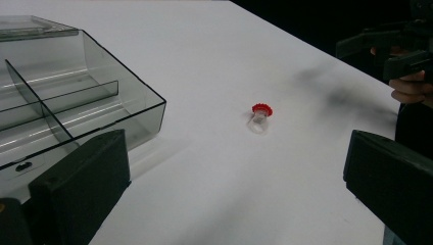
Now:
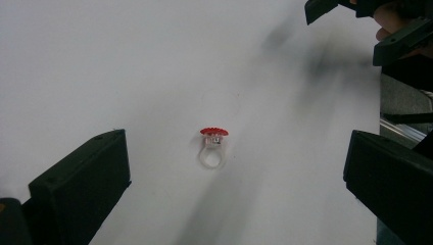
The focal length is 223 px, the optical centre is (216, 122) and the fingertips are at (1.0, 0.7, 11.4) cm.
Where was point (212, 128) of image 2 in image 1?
[263, 104]
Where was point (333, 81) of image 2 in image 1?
[349, 112]
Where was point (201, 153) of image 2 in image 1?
[249, 123]
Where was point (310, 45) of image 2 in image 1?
[335, 87]
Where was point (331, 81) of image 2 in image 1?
[347, 111]
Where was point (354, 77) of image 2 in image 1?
[369, 116]
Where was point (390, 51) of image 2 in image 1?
[396, 66]
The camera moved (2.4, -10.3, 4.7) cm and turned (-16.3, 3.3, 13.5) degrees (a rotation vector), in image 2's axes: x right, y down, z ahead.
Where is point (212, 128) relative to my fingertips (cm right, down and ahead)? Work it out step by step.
Match in image 1: (263, 104)
Lens distortion: small
Without the rotation = (263, 104) rotated by (16.3, -3.3, -13.5) degrees = (239, 28)
Shift in y = 28 - 128 = -100 px
Pixels from centre = 28 - 122 = -94 px
Depth = (focal length * move down - pixels from centre * move ahead) / shift = (223 * (-10.3) - (-94) * 4.7) / (-100) = (-2296.9 - (-441.8)) / (-100) = -1855.1 / (-100) = 18.6 cm
Right of the camera = (x - centre x) * depth / focal length = (212 - 216) * 18.6 / 223 = -0.3 cm
Down from the camera = (y - centre y) * depth / focal length = (128 - 122) * 18.6 / 223 = 0.5 cm
Offset = (right, down, depth) - fingertips = (-0.3, 0.5, 18.6) - (1.0, 0.7, 11.4) = (-1.3, -0.2, 7.2) cm
Between the fingers? no
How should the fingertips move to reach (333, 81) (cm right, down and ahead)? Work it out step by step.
Match in image 1: (349, 112)
Lens distortion: small
Without the rotation = (349, 112) rotated by (16.3, -3.3, -13.5) degrees = (328, 16)
Shift in y = 16 - 81 = -65 px
Pixels from centre = 16 - 122 = -106 px
Depth = (focal length * move down - pixels from centre * move ahead) / shift = (223 * (-10.3) - (-106) * 4.7) / (-65) = (-2296.9 - (-498.2)) / (-65) = -1798.7 / (-65) = 27.7 cm
Right of the camera ≈ 14.7 cm
Down from the camera ≈ -5.2 cm
Offset = (right, down, depth) - fingertips = (14.7, -5.2, 27.7) - (1.0, 0.7, 11.4) = (13.7, -5.9, 16.3) cm
Between the fingers? no
